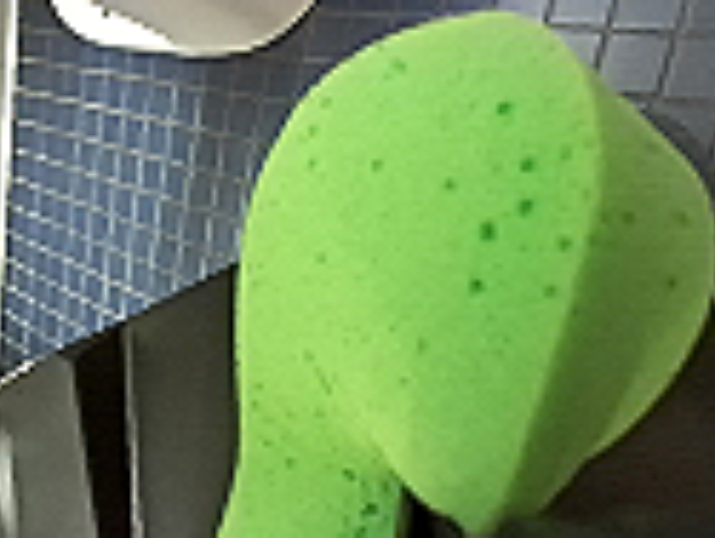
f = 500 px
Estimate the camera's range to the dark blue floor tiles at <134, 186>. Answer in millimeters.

749 mm

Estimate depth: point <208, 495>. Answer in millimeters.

359 mm

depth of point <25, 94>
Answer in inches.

34.3 in

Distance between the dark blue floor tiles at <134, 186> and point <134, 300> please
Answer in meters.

0.176 m

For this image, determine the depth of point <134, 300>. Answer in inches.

30.5 in

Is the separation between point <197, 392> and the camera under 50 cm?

yes

